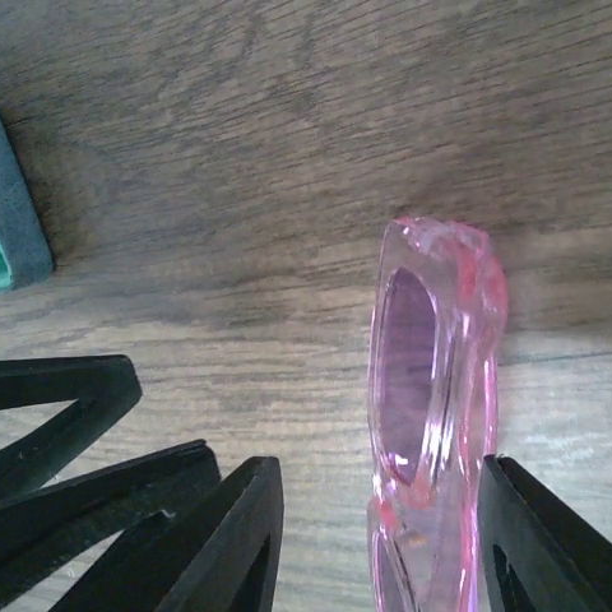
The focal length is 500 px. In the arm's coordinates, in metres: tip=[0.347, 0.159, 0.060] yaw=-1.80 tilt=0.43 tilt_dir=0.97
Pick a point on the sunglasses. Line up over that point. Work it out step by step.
Sunglasses: at (432, 384)
Spot straight below the gripper: (439, 398)
Gap right in the picture ~ -0.002 m
Gap up in the picture ~ 0.004 m
Picture right, in the arm's axes = (cos(yaw), sin(yaw)) = (cos(-1.80), sin(-1.80)) = (-0.227, -0.974)
Picture up, in the arm's axes = (-sin(yaw), cos(yaw)) = (0.974, -0.227)
Move = gap right * picture right + gap up * picture up = -0.002 * (-0.227, -0.974) + 0.004 * (0.974, -0.227) = (0.004, 0.001) m
Goal = tip + move = (0.347, 0.159) + (0.004, 0.001) = (0.351, 0.160) m
Length of the move = sqrt(0.004**2 + 0.001**2) = 0.004 m
Lined up to begin with (within 0.02 m)? 0.004 < 0.02, so yes
